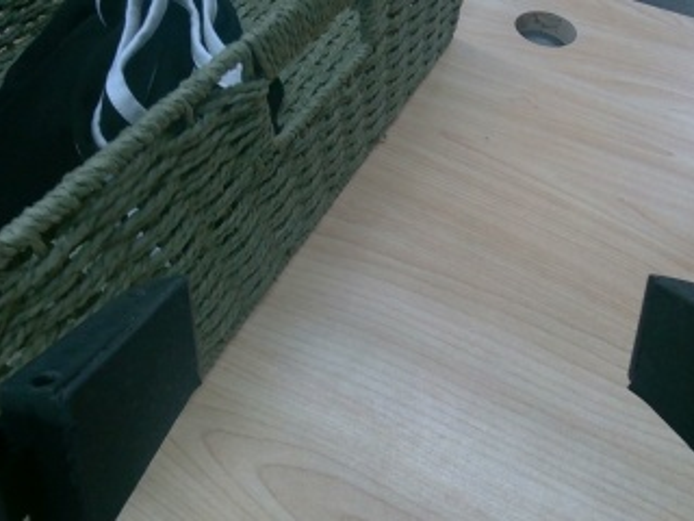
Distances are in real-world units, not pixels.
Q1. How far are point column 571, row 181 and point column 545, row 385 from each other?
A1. 13.4 cm

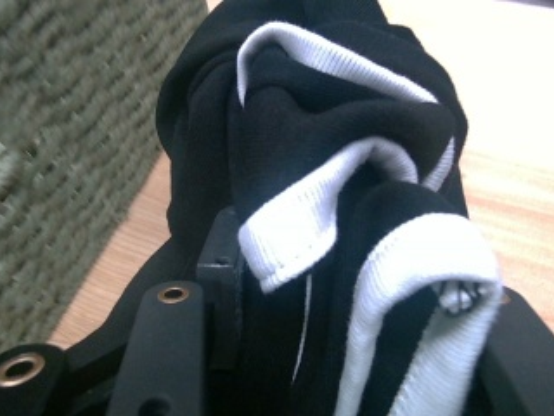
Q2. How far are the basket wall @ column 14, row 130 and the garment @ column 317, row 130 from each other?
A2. 11.4 cm

